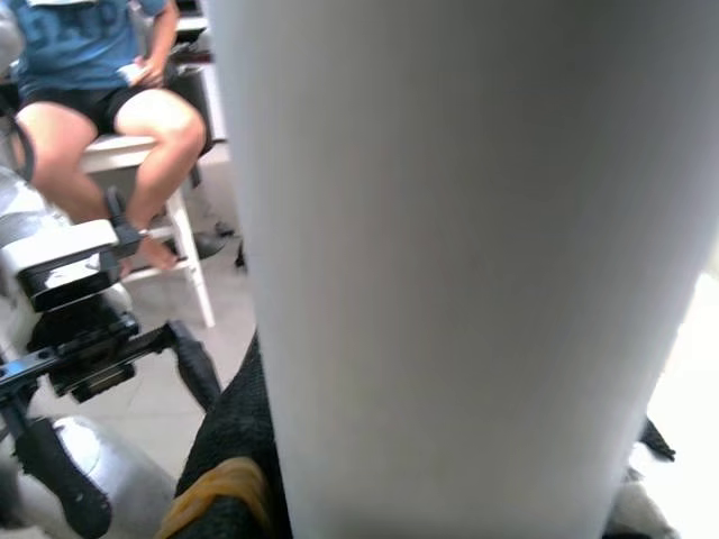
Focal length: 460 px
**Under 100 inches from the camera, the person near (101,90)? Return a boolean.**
true

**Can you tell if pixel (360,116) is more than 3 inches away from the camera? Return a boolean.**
false

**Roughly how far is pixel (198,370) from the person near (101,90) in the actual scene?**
They're about 46.5 inches apart.

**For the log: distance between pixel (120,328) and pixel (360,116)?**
9.9 inches

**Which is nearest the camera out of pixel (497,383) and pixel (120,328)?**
Pixel (497,383) is closer to the camera.

